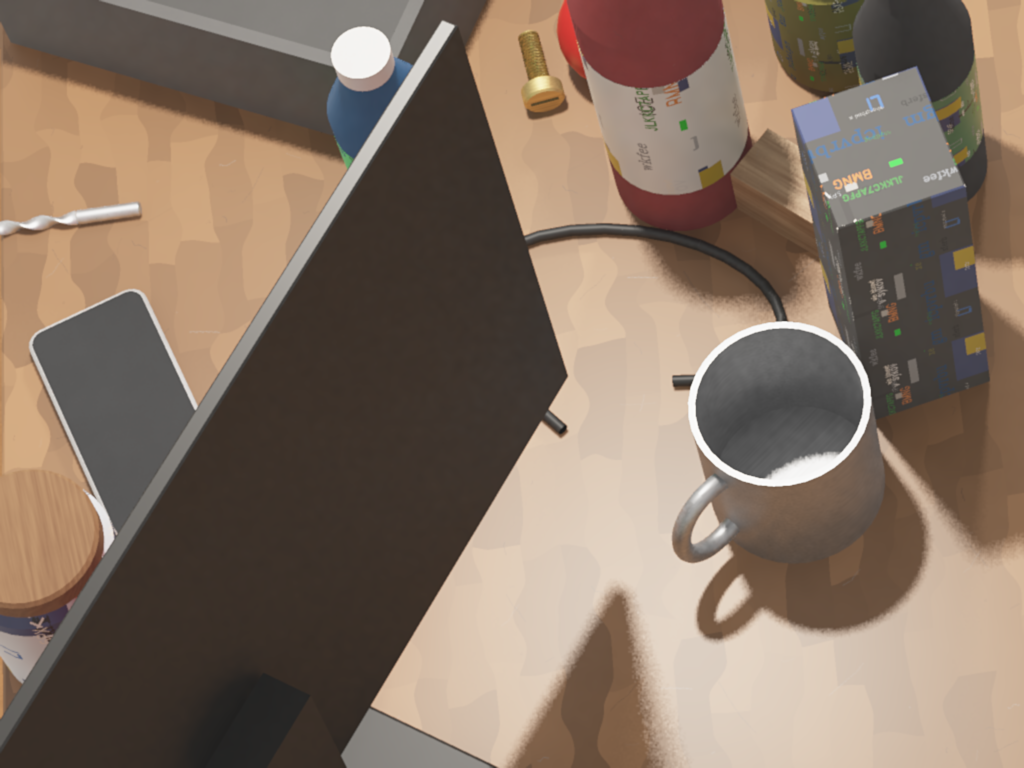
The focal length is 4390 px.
Would the phone seen at (115, 395) be more than 3 metres from the camera in this shot? (Y/N) N
Along the viewing direction, how far away is the point at (746, 239) in m? Leave out the unit. 2.33
The bolt seen at (539, 80) — depth in m? Leave out the unit. 2.37
